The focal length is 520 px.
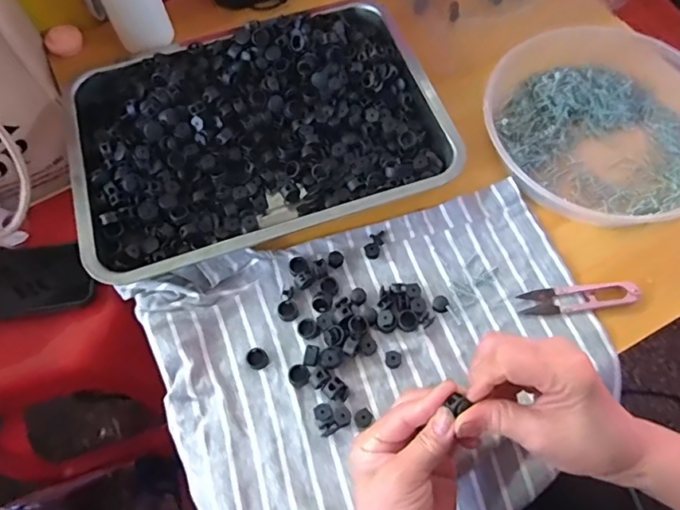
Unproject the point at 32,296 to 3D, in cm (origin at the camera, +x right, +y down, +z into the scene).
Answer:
(-40.4, 5.4, 69.9)

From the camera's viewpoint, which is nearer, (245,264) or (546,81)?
(245,264)

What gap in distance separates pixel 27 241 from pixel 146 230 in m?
0.202

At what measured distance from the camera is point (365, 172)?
1.626ft

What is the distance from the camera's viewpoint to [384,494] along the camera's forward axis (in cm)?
32.9

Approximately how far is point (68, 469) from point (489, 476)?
63.6cm

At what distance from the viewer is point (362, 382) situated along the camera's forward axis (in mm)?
423

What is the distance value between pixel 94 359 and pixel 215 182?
228mm

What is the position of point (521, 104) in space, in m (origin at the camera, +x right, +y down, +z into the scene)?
(0.185, -0.152, 0.526)

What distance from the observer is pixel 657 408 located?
0.905 metres

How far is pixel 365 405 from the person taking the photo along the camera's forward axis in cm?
41.6

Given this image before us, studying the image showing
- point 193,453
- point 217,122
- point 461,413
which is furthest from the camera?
point 217,122

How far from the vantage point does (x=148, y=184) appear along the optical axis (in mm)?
478

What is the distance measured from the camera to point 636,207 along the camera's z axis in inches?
18.47

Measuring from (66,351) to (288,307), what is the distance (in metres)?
0.251

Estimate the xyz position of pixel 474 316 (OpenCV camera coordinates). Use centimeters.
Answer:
(11.5, 5.3, 44.1)

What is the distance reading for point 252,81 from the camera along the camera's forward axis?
1.719ft

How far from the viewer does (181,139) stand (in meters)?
0.497

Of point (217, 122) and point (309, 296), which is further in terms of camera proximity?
point (217, 122)

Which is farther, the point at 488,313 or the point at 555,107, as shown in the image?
the point at 555,107

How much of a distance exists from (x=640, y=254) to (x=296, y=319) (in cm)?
31.3

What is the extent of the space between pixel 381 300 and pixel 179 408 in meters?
0.186

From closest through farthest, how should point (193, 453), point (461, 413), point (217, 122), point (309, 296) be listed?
point (461, 413) → point (193, 453) → point (309, 296) → point (217, 122)
